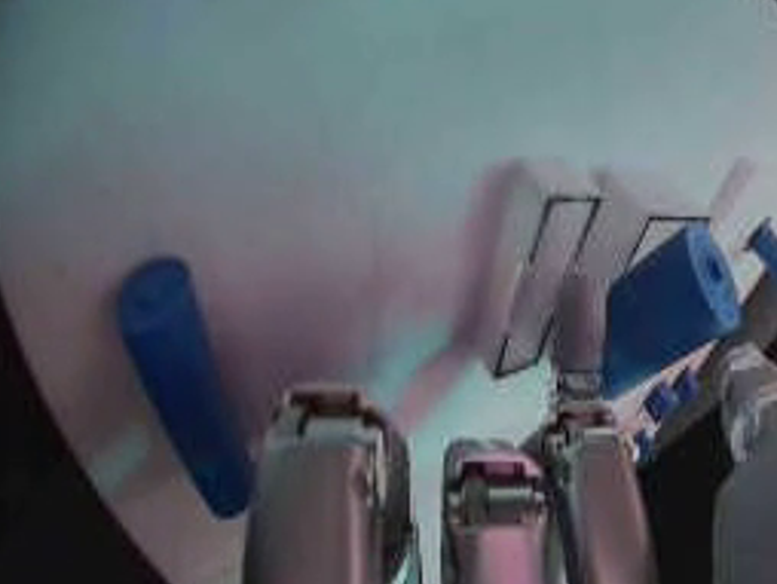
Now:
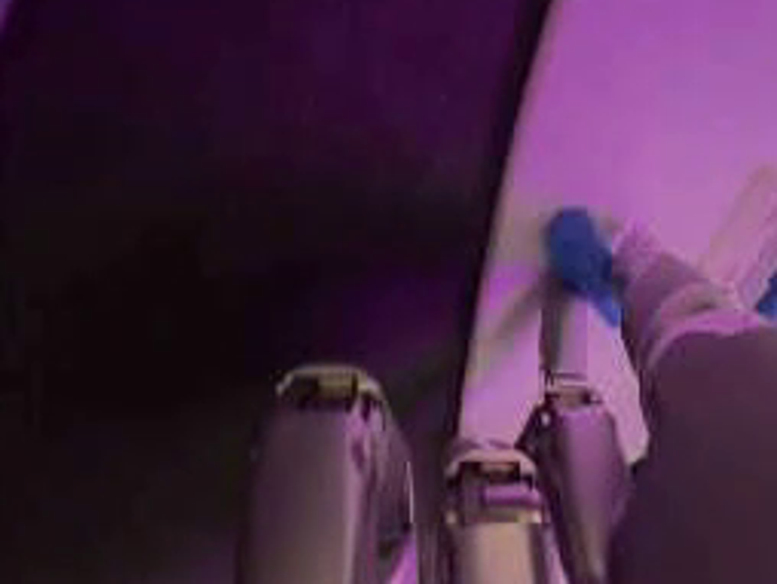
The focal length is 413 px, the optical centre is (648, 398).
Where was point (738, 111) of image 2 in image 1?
[383, 89]
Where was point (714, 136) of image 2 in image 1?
[347, 145]
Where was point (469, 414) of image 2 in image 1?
out of view
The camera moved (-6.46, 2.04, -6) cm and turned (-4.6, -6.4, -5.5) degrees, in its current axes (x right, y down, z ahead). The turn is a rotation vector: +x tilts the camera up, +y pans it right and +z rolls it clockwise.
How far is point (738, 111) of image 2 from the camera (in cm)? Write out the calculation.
Match in image 1: (383, 89)
Lens distortion: too large to triangulate
Depth by eye ≈ 11.7 cm
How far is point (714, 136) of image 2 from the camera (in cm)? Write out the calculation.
Match in image 1: (347, 145)
Lens distortion: too large to triangulate
Depth by eye ≈ 12.0 cm
